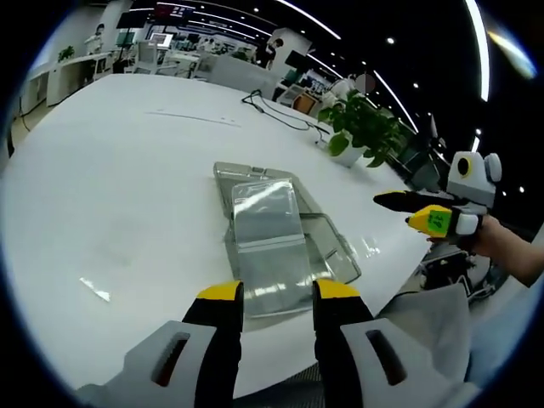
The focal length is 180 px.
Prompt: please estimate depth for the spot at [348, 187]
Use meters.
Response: roughly 0.545 m

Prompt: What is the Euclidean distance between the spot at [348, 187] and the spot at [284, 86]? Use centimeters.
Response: roughly 301.3 cm

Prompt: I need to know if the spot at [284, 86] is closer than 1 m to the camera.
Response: no

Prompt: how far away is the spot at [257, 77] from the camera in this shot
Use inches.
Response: roughly 37.9 in

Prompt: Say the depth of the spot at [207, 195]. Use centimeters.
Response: roughly 25.9 cm

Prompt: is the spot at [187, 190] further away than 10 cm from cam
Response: yes

